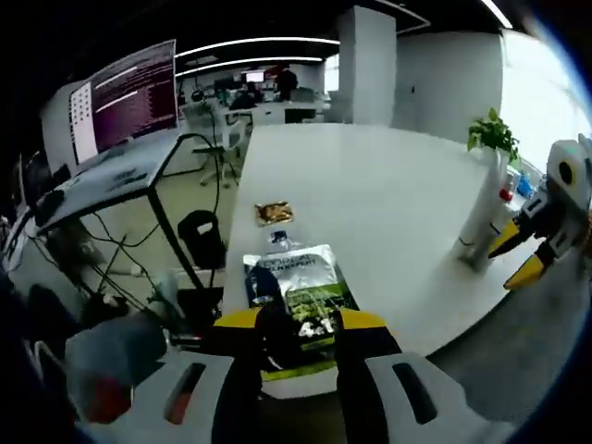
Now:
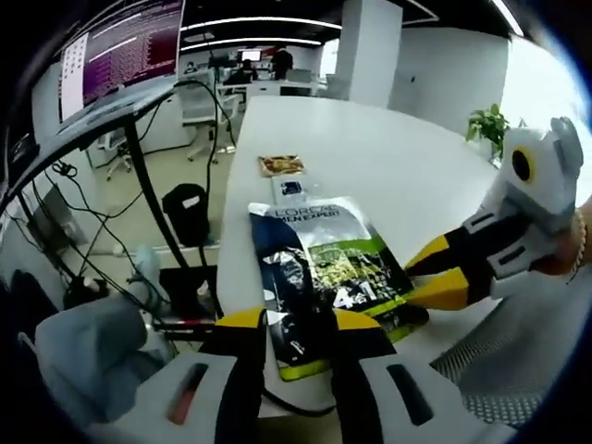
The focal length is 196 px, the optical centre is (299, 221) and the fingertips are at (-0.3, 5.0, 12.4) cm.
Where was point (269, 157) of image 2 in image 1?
[264, 205]
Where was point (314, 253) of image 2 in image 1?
[289, 297]
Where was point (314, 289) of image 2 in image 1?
[287, 321]
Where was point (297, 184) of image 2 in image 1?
[284, 233]
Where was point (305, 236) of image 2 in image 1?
[284, 283]
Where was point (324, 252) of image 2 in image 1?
[296, 295]
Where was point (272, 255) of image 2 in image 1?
[259, 297]
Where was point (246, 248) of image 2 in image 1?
[241, 290]
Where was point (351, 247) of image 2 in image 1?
[318, 291]
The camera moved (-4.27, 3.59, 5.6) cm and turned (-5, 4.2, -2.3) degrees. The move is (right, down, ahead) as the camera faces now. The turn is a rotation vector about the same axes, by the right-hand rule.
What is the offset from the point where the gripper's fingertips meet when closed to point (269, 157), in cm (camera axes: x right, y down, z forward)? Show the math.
Same point in image 1: (264, 205)
Lens distortion: too large to triangulate
Depth by eye ≈ 29.0 cm
Right of the camera ≈ -4.7 cm
Down from the camera ≈ -9.9 cm
Offset = (right, down, depth) - fingertips = (-4.7, -9.9, 29.0) - (-0.3, 5.0, 12.4) = (-4.4, -14.9, 16.6) cm
Between the fingers? no
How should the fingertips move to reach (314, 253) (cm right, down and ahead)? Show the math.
Same point in image 1: (289, 297)
Lens distortion: small
Without the rotation = (289, 297) rotated by (5, -4.2, 2.3) degrees = (272, 278)
Shift in x = 272 - 314 = -42 px
Pixels from centre = 272 - 299 = -27 px
Depth = (focal length * move right - pixels from centre * move ahead) / shift = (196 * (-4.27) - (-27) * 5.6) / (-42) = (-836.92 - (-151.2)) / (-42) = -685.72 / (-42) = 16.3 cm
Right of the camera = (x - centre x) * depth / focal length = (314 - 299) * 16.3 / 196 = 1.2 cm
Down from the camera = (y - centre y) * depth / focal length = (253 - 221) * 16.3 / 196 = 2.7 cm
Offset = (right, down, depth) - fingertips = (1.2, 2.7, 16.3) - (-0.3, 5.0, 12.4) = (1.5, -2.3, 3.9) cm
Between the fingers? no
